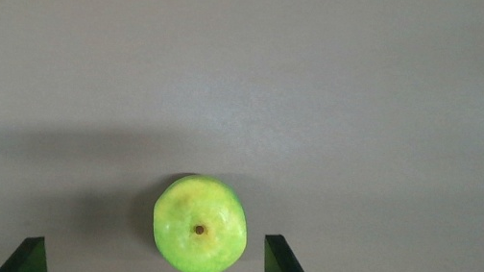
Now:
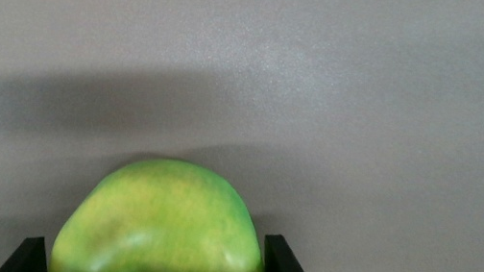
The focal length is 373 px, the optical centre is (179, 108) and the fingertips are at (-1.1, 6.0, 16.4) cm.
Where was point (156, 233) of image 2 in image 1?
[204, 200]
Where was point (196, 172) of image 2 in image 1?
[219, 180]
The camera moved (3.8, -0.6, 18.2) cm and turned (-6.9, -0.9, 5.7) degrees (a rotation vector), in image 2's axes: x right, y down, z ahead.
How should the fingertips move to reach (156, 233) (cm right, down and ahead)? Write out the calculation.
Match in image 1: (204, 200)
Lens distortion: small
Without the rotation = (204, 200) rotated by (6.9, 0.9, -5.7) degrees = (216, 151)
Shift in y = 151 - 233 = -82 px
Pixels from centre = 151 - 108 = 43 px
Depth = (focal length × move down - pixels from centre × move ahead) / shift = (373 × (-0.6) - 43 × 18.2) / (-82) = (-223.8 - 782.6) / (-82) = -1006.4 / (-82) = 12.3 cm
Right of the camera = (x - centre x) × depth / focal length = (156 - 179) × 12.3 / 373 = -0.8 cm
Down from the camera = (y - centre y) × depth / focal length = (233 - 108) × 12.3 / 373 = 4.1 cm
From the fingertips = (right, down, depth) - fingertips = (-0.8, 4.1, 12.3) - (-1.1, 6.0, 16.4) = (0.3, -1.9, -4.1) cm
Between the fingers? no
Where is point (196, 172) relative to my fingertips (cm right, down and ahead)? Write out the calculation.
Match in image 1: (219, 180)
Lens distortion: small
Without the rotation = (219, 180) rotated by (6.9, 0.9, -5.7) degrees = (229, 130)
Shift in y = 130 - 172 = -42 px
Pixels from centre = 130 - 108 = 22 px
Depth = (focal length × move down - pixels from centre × move ahead) / shift = (373 × (-0.6) - 22 × 18.2) / (-42) = (-223.8 - 400.4) / (-42) = -624.2 / (-42) = 14.9 cm
Right of the camera = (x - centre x) × depth / focal length = (196 - 179) × 14.9 / 373 = 0.7 cm
Down from the camera = (y - centre y) × depth / focal length = (172 - 108) × 14.9 / 373 = 2.6 cm
From the fingertips = (right, down, depth) - fingertips = (0.7, 2.6, 14.9) - (-1.1, 6.0, 16.4) = (1.8, -3.4, -1.5) cm
Between the fingers? no
